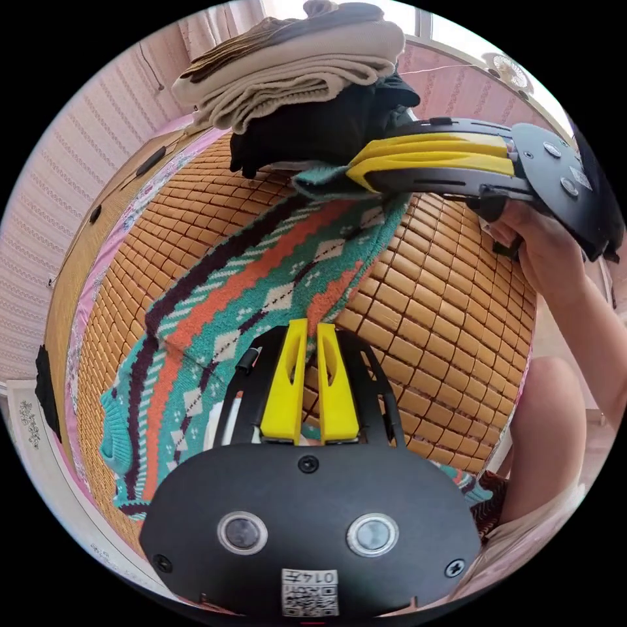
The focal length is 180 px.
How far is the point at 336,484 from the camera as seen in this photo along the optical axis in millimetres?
39

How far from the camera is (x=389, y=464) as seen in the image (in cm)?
4.4

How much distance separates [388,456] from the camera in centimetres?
4.6

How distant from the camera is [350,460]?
0.150 ft

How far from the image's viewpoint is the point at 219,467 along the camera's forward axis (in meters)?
0.041

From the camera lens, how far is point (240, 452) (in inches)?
1.83

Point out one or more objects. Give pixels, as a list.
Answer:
- sweater (228,307)

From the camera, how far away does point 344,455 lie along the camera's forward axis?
0.155 ft
